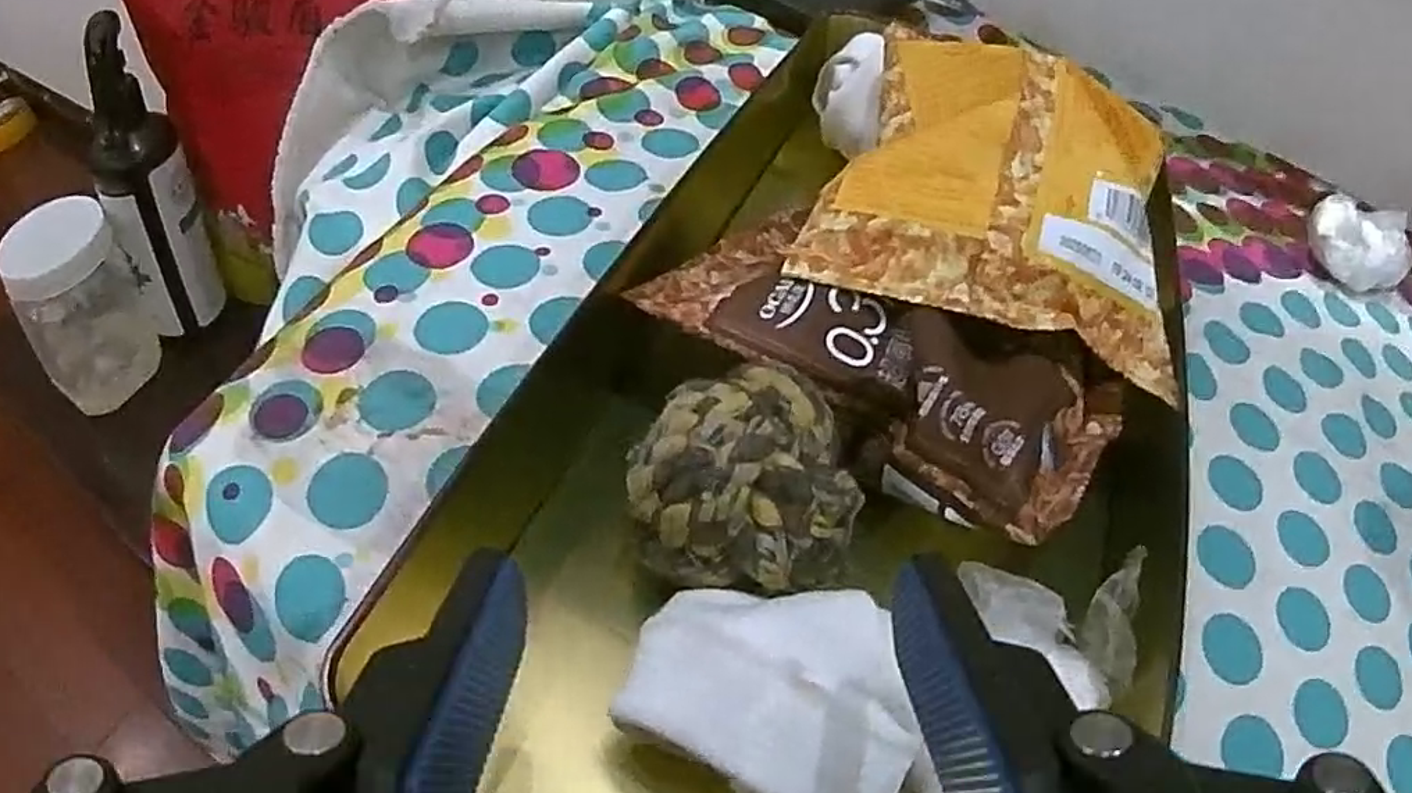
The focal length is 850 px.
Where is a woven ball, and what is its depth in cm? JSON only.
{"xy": [735, 478], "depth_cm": 17.5}
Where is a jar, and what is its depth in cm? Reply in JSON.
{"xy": [75, 304], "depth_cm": 35.6}
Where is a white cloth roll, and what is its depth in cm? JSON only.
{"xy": [777, 700], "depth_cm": 14.5}
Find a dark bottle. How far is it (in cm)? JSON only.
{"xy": [145, 186], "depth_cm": 36.3}
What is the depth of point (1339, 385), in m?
0.293
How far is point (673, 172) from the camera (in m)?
0.342
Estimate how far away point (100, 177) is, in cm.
35.3
